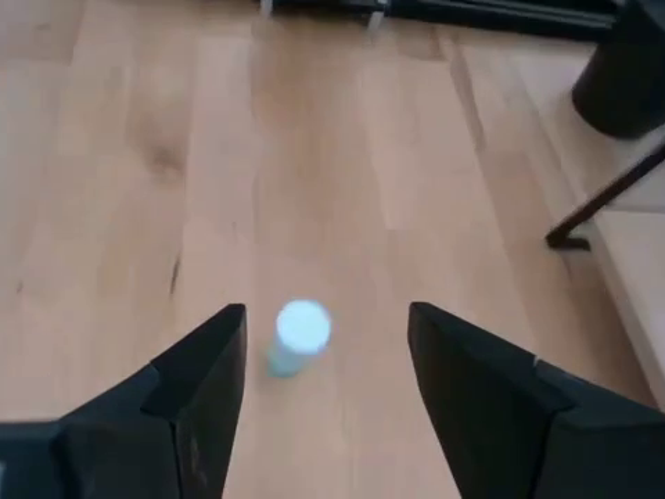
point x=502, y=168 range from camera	0.390 m
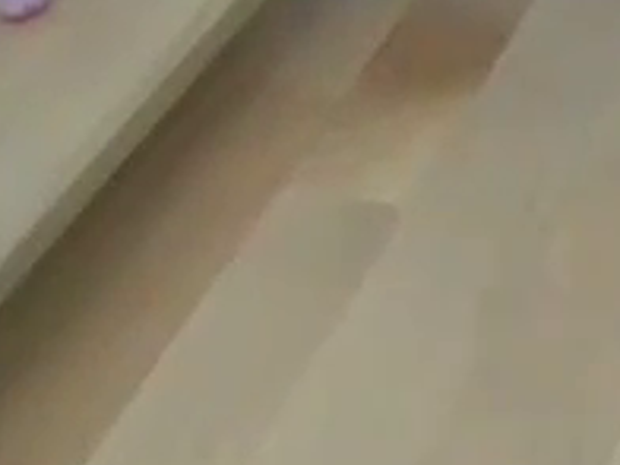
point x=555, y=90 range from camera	0.404 m
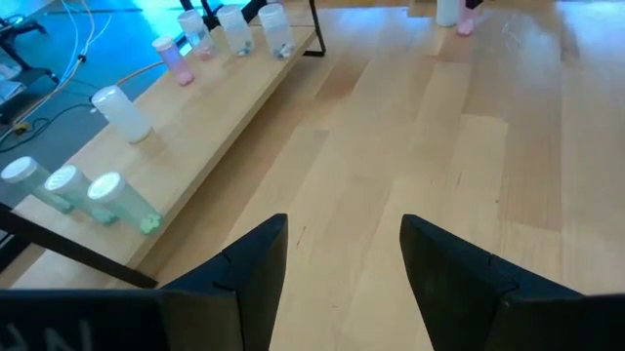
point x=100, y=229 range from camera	0.302 m
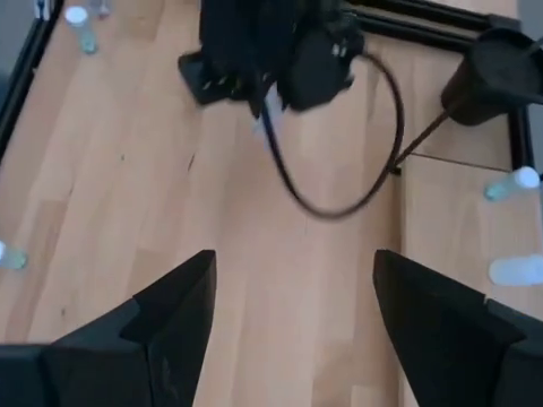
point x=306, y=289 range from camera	0.469 m
